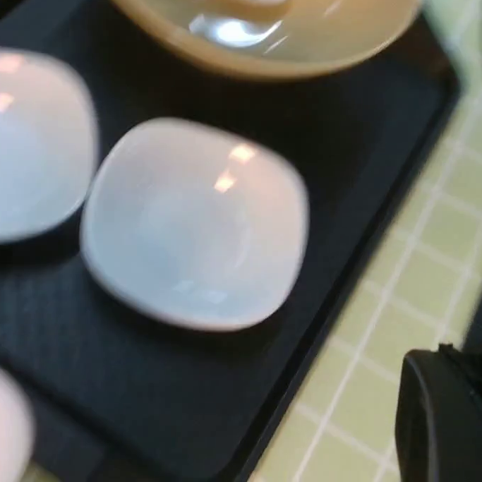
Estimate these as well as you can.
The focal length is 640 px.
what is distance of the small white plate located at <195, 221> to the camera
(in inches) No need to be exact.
Looks like 16 in.
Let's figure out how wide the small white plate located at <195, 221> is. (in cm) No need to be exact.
Roughly 13 cm.
